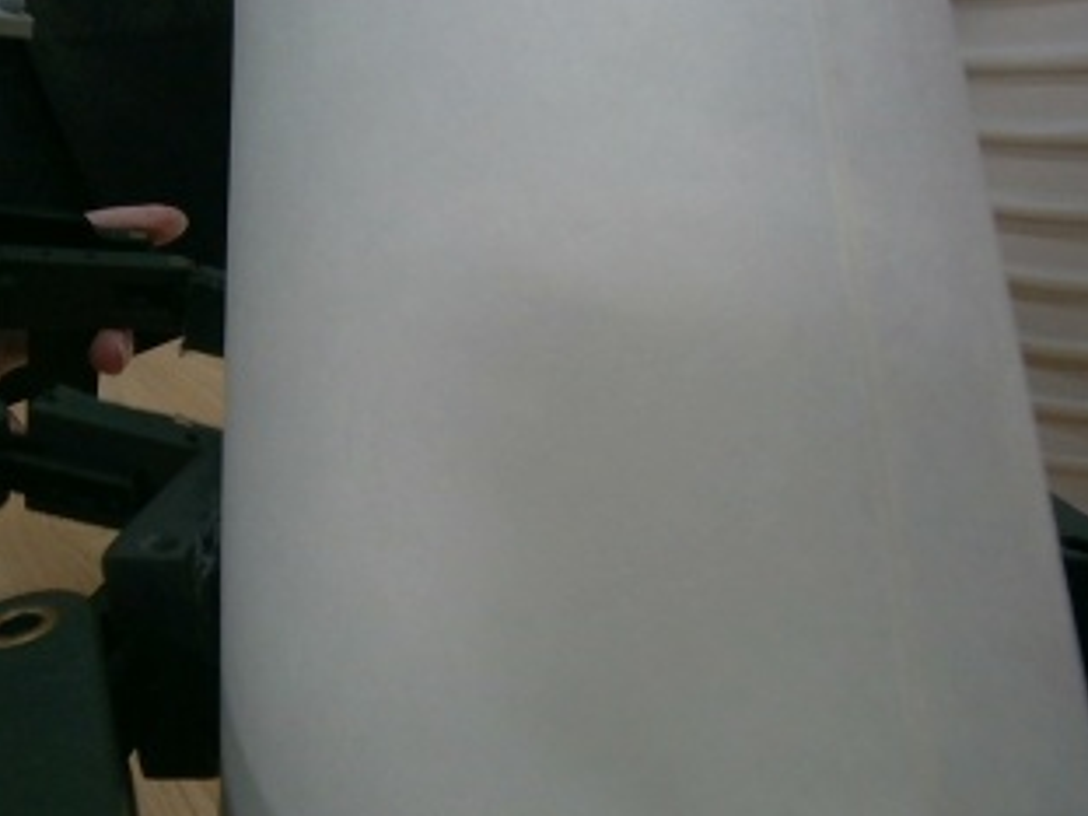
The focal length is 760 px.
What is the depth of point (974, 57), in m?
0.150
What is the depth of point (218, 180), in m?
1.170
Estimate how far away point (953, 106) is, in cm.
7.0
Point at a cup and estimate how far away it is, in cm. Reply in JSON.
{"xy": [613, 425], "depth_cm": 5.8}
